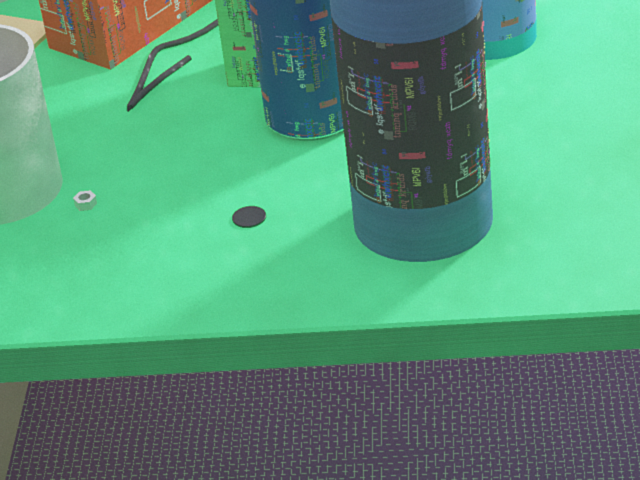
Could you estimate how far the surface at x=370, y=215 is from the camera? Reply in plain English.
The surface at x=370, y=215 is at a depth of 1.129 m.

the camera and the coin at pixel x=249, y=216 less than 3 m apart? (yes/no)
Yes.

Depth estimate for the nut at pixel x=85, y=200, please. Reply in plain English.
From the lens, the nut at pixel x=85, y=200 is about 1.210 m away.

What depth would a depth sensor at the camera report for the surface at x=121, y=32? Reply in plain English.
Measured from the camera, the surface at x=121, y=32 is 1.351 m away.

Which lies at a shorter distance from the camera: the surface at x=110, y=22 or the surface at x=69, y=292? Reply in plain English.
Between the surface at x=69, y=292 and the surface at x=110, y=22, the nearer to the camera turns out to be the surface at x=69, y=292.

